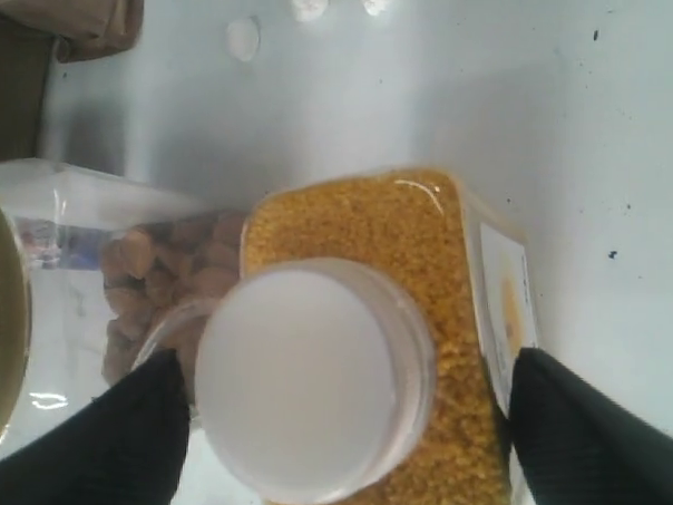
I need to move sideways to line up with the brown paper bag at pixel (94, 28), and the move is 15.2 centimetres left.
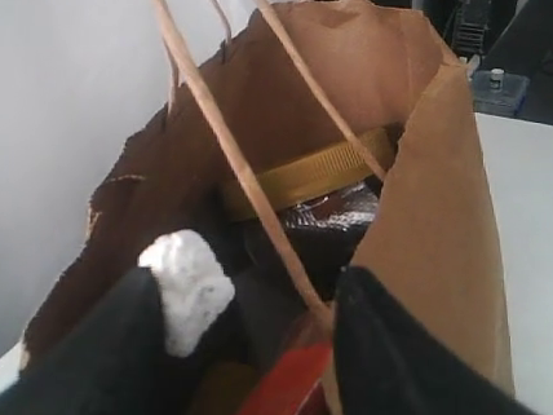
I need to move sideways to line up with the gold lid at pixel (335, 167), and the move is 4.2 centimetres right.
